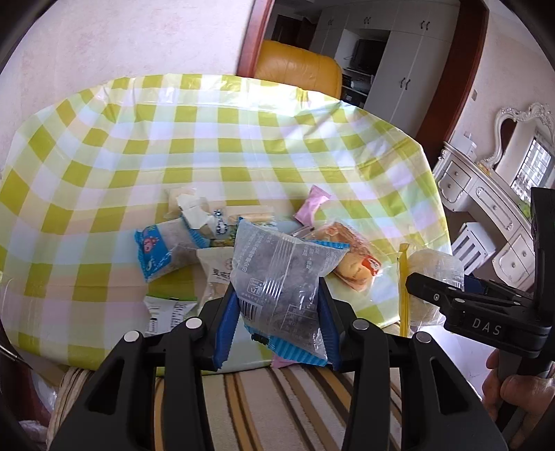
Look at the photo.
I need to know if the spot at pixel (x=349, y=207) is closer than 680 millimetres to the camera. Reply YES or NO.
YES
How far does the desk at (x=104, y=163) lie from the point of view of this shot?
314 millimetres
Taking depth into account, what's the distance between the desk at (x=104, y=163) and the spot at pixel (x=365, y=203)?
564 millimetres
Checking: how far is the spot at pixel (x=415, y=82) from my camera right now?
1322 millimetres
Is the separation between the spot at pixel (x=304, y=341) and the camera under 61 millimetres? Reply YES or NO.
NO
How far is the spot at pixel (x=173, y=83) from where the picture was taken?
418 millimetres
